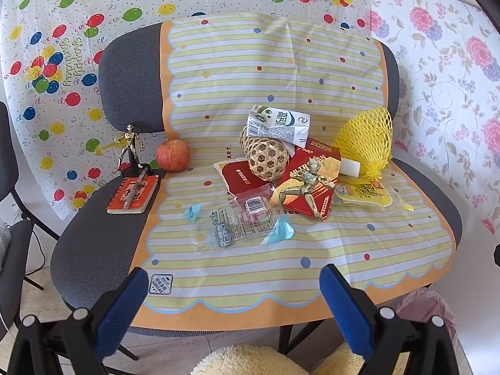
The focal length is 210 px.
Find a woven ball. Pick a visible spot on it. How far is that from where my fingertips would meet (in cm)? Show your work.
Where the fingertips would meet: pixel (233, 266), depth ≈ 13.1 cm
Woven ball: pixel (267, 155), depth ≈ 32.4 cm
Ahead = object depth − fingertip depth = 32.4 − 13.1 = 19.3 cm
Right of the fingertips ≈ 5.4 cm
Down from the fingertips ≈ -12.1 cm
Straight-line distance = √(ahead² + right² + down²) = √(19.3² + 5.4² + (-12.1)²) = 23.4 cm
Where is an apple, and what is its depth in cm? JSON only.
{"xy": [173, 154], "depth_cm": 40.9}
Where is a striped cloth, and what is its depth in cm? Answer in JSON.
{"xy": [221, 65], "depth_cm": 36.3}
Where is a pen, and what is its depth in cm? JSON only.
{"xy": [142, 174], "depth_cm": 40.8}
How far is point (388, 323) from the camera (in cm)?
5.5
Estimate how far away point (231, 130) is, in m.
0.449
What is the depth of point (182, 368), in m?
0.535
